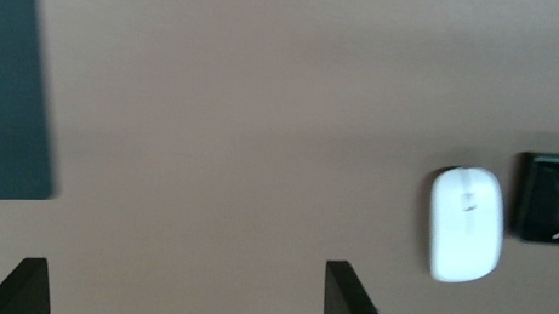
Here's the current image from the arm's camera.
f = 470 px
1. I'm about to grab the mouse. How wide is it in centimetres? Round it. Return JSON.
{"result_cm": 6}
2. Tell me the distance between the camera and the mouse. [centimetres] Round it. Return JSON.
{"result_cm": 42}
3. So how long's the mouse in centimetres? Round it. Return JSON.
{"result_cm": 11}
